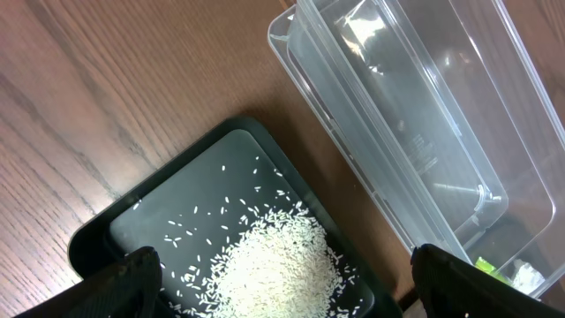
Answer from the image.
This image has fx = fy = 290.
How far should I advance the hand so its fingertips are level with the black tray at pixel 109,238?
about 5.1 in
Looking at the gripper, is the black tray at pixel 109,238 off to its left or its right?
left
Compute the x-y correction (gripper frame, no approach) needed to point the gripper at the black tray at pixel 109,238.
left by 6.3 in / down by 4.2 in
